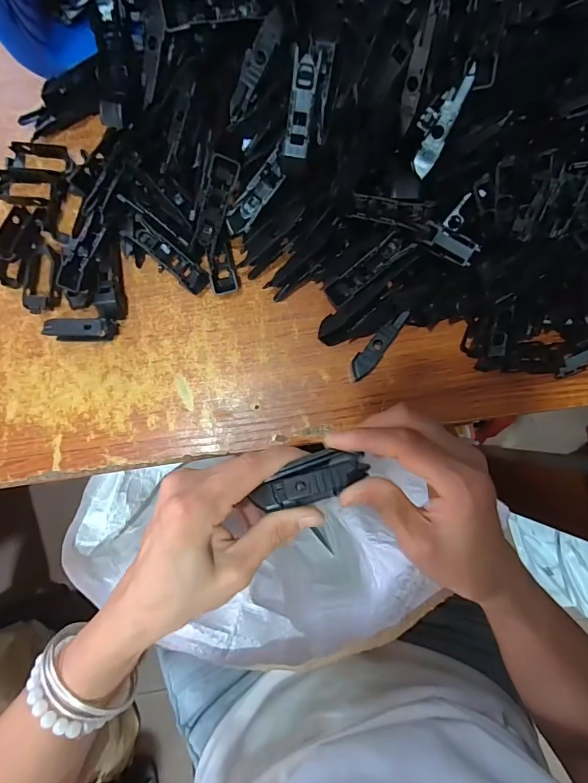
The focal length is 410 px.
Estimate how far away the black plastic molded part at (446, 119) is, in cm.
25.6
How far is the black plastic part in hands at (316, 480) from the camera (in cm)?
22.2
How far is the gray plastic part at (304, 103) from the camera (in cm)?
25.1
